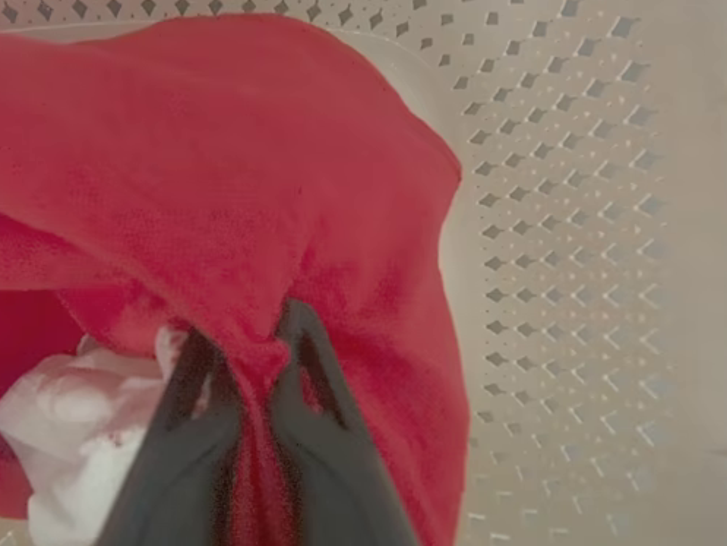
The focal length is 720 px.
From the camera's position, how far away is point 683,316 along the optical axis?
17.2 cm

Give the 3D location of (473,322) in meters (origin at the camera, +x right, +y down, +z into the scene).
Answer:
(0.033, 0.015, 0.234)

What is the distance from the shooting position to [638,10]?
0.540 ft

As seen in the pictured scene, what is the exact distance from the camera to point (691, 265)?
16.9 centimetres

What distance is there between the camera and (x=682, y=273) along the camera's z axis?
17.1cm

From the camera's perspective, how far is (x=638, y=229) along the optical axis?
0.585 feet

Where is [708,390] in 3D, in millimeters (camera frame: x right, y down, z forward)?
(73, 25, 168)

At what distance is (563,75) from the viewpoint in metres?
0.186

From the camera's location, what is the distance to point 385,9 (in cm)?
20.5

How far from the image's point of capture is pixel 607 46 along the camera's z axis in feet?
0.568

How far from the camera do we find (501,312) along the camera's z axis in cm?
22.2

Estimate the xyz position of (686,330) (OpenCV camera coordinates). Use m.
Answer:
(0.070, 0.012, 0.171)
